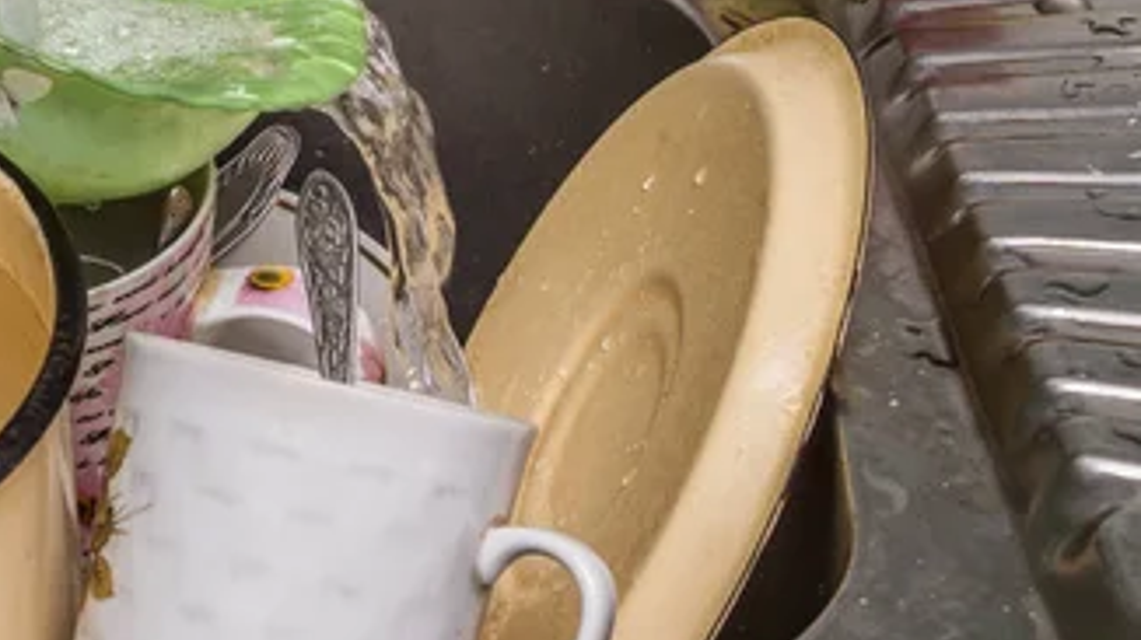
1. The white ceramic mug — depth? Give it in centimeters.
79.0
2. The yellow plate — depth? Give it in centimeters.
89.2
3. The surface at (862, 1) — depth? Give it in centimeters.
98.2
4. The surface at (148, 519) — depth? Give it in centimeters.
80.4
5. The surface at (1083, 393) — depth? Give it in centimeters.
82.5
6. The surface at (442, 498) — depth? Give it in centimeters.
78.6
